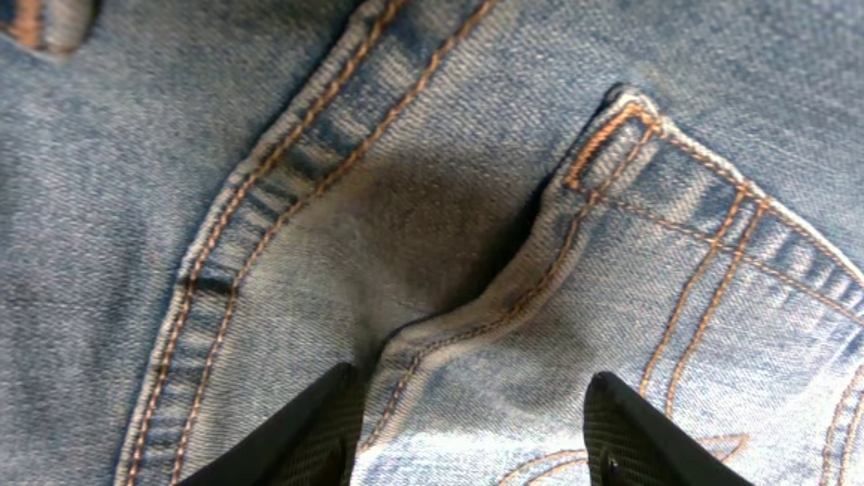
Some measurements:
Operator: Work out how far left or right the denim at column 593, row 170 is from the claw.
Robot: 0.9 inches right
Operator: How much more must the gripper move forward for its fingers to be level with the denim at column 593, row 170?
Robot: 0.8 inches
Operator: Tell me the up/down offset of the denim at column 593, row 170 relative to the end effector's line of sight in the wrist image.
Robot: 1.5 inches up
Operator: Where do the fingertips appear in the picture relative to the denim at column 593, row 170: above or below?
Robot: below
